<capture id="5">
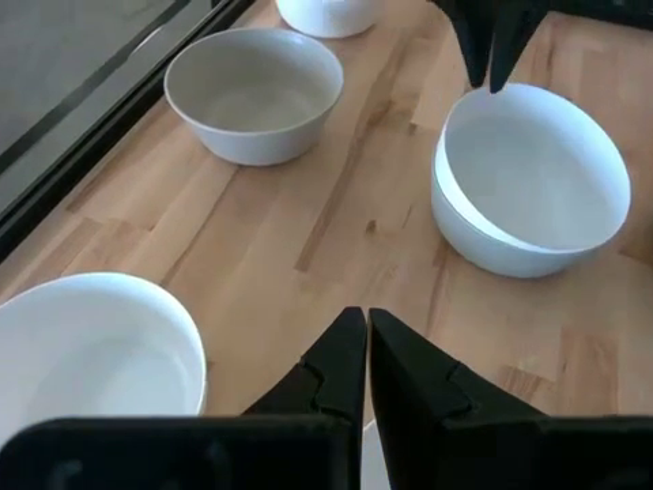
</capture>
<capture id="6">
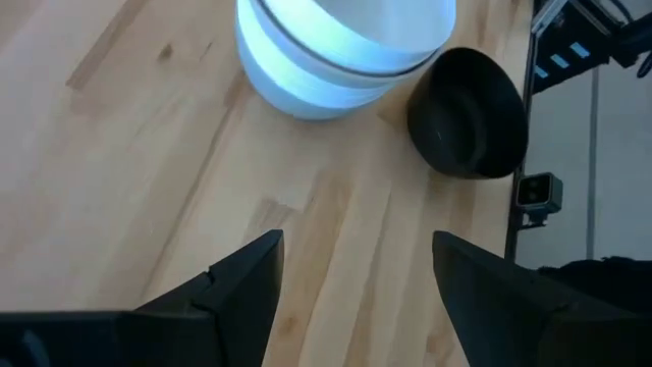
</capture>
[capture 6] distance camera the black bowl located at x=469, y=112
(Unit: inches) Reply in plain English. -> Looks like 18.0 in.
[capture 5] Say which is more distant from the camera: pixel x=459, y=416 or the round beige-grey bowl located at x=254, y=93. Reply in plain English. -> The round beige-grey bowl located at x=254, y=93, it's more distant.
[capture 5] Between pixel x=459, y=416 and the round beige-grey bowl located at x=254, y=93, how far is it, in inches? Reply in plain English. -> Around 18.4 in.
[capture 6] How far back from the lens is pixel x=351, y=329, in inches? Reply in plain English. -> I'd estimate 12.9 in.
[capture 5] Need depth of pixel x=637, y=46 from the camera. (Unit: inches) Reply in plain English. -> 20.9 in or so.
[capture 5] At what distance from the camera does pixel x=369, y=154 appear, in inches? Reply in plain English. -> Maybe 17.0 in.
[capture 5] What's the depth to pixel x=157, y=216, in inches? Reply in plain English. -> 15.6 in, roughly.
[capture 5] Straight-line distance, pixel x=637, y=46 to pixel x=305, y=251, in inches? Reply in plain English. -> Just about 19.2 in.
